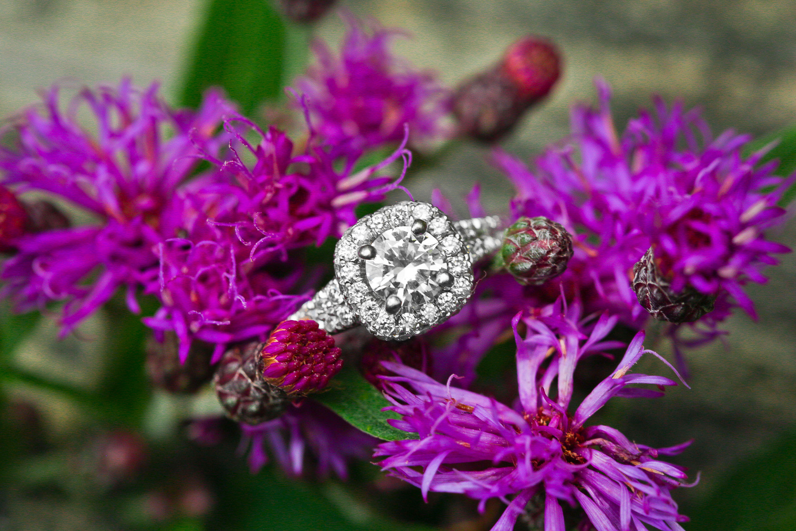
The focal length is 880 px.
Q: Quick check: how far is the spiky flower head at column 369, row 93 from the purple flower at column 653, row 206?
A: approximately 31 millimetres
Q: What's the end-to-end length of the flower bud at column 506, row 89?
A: approximately 12 millimetres
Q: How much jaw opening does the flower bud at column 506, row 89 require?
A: approximately 5 millimetres
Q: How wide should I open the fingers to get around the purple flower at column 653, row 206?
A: approximately 21 millimetres
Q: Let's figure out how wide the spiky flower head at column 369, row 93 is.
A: approximately 14 millimetres
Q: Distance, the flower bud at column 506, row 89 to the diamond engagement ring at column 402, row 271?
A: approximately 31 millimetres
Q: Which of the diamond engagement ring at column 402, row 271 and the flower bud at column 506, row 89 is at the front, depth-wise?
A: the diamond engagement ring
